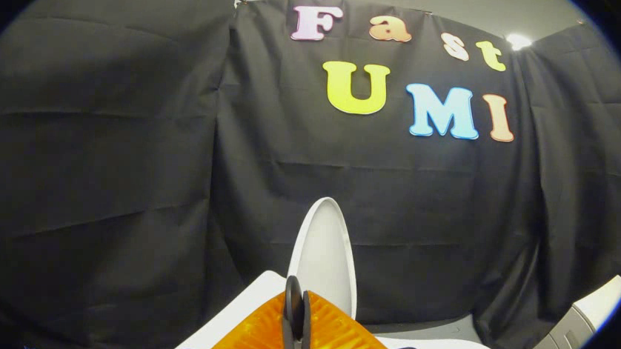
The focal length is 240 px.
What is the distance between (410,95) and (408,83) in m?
0.08

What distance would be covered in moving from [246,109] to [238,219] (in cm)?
58.6

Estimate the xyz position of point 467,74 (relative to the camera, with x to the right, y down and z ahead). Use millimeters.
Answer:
(873, -663, 1043)

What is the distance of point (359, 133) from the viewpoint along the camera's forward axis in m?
1.07

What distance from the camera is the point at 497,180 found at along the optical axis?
0.97 m

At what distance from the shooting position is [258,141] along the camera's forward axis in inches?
42.48

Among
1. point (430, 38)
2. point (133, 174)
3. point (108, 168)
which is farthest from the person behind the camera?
point (430, 38)

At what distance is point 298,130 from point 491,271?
4.430 feet

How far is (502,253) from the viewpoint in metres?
0.93

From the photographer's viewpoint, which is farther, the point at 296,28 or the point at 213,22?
the point at 296,28

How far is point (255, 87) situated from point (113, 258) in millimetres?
1005

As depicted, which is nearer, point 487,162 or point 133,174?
point 133,174

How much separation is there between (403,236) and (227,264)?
2.774 feet

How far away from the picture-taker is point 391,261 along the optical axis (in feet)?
3.35

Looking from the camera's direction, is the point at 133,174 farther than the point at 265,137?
No

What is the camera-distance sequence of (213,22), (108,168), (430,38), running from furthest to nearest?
(430,38) > (213,22) > (108,168)

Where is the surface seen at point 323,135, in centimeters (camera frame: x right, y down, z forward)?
(5.8, -20.2, 107.5)

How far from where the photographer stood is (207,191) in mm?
993

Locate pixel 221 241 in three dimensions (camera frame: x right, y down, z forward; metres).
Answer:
(-0.414, 0.356, 1.039)

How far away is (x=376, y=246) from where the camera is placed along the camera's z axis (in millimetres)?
1028

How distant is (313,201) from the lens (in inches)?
41.74

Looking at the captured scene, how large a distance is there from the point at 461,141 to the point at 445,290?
88.1 centimetres

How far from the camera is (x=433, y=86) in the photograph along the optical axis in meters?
1.05
